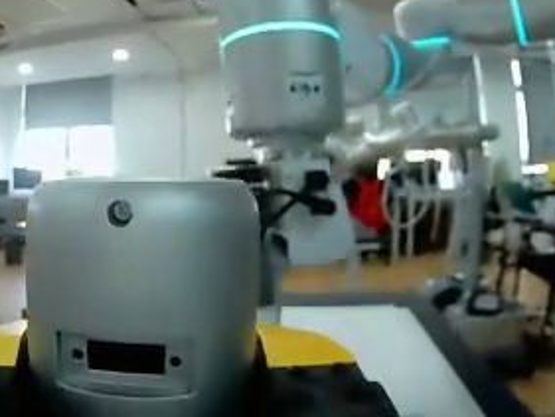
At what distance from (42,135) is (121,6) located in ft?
8.200

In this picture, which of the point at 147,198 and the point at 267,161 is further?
the point at 267,161

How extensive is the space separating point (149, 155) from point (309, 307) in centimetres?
466.2

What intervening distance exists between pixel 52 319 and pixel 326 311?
724mm

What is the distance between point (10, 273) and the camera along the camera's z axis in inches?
138.96

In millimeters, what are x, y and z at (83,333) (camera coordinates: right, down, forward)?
(-35, 25, 70)

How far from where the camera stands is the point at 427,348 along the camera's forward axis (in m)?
0.567

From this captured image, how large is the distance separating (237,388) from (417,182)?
537.5 cm

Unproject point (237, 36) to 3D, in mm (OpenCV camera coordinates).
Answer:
(-25, -126, 292)

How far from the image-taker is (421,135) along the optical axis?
5.591 ft

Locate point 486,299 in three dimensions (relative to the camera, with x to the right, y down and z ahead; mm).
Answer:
(1169, 513, 2051)

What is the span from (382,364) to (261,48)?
435 mm

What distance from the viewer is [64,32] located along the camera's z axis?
374.6 cm

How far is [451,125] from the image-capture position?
6.408 ft

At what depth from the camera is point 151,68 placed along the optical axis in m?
4.928

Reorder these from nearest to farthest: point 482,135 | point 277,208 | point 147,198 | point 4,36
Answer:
point 147,198 < point 277,208 < point 482,135 < point 4,36

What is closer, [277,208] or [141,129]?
[277,208]

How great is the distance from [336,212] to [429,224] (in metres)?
4.948

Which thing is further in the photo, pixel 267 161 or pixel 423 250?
pixel 423 250

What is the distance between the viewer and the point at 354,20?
0.373 meters

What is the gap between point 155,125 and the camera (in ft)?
16.496

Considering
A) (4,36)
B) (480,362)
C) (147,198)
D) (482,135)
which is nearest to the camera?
(147,198)

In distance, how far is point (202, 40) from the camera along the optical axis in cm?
438.5
